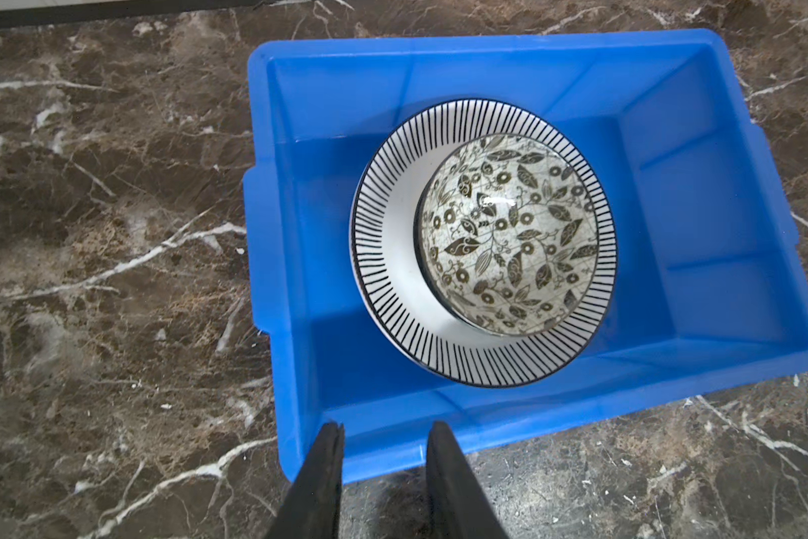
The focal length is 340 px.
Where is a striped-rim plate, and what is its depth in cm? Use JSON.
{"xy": [391, 283], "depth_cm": 25.3}
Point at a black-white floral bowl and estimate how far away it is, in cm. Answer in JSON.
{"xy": [506, 231], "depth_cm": 25.2}
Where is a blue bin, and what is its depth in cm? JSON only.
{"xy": [480, 42], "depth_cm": 23.1}
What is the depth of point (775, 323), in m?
0.245
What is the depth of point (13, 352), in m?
0.248
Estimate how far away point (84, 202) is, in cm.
27.3
